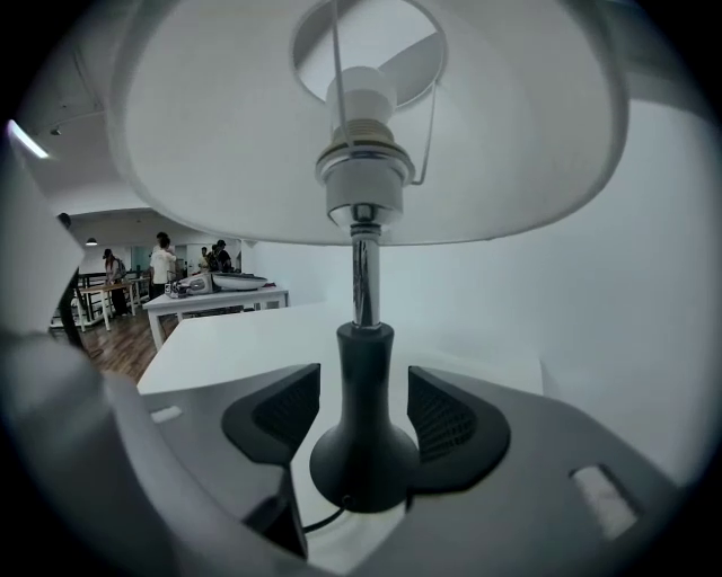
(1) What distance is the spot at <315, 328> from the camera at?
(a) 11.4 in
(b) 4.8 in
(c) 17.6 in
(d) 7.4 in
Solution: (c)
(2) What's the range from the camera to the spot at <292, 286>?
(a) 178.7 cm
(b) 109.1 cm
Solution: (b)
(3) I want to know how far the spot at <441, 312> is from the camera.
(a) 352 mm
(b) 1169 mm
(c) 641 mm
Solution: (a)
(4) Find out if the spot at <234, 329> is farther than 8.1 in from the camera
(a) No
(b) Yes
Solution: (b)
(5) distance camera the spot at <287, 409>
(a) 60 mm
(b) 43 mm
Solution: (a)
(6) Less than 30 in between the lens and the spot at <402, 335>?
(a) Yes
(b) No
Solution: (a)
